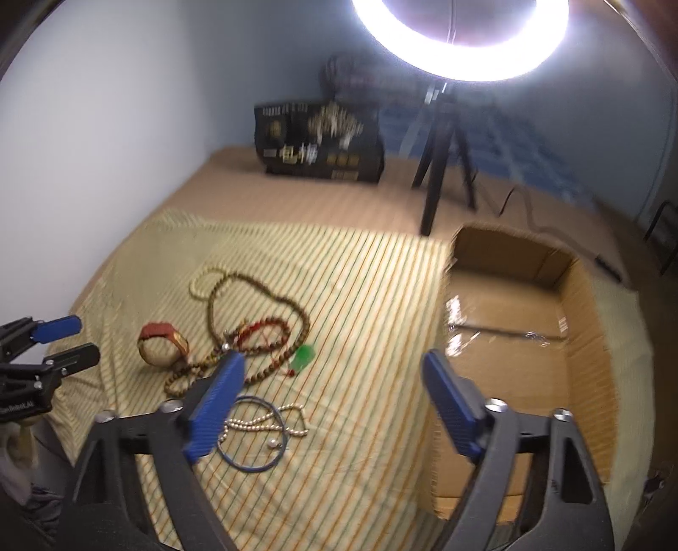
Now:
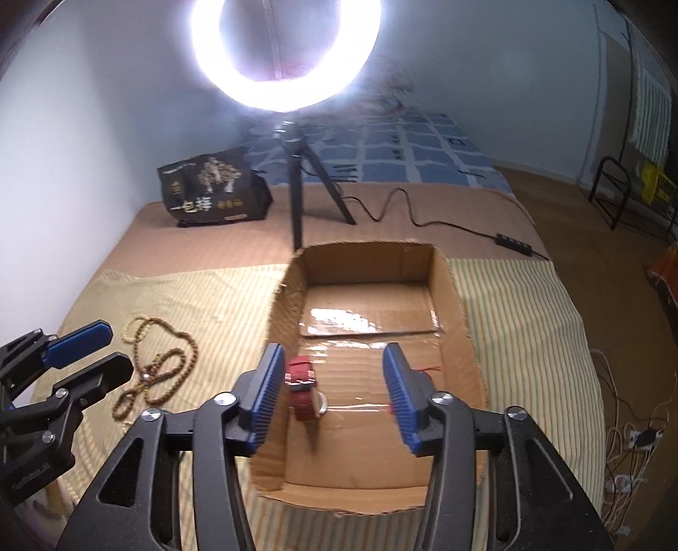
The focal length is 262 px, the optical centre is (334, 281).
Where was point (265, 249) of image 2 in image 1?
[386, 217]
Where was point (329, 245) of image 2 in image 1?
[488, 229]
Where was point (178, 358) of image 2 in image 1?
[278, 329]
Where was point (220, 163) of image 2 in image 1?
[341, 114]
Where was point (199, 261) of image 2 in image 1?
[301, 216]
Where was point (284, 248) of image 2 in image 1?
[409, 220]
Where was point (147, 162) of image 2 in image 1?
[229, 104]
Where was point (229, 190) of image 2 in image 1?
[344, 145]
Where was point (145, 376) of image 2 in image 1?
[224, 346]
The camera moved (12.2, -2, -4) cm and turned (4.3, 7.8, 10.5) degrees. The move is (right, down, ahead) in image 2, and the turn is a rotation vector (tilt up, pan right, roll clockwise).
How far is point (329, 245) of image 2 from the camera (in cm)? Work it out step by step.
In image 1: (488, 229)
Lens distortion: too large to triangulate
Depth ≈ 29.8 cm
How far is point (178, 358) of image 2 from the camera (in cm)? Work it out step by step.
In image 1: (278, 329)
Lens distortion: too large to triangulate
Depth ≈ 28.5 cm
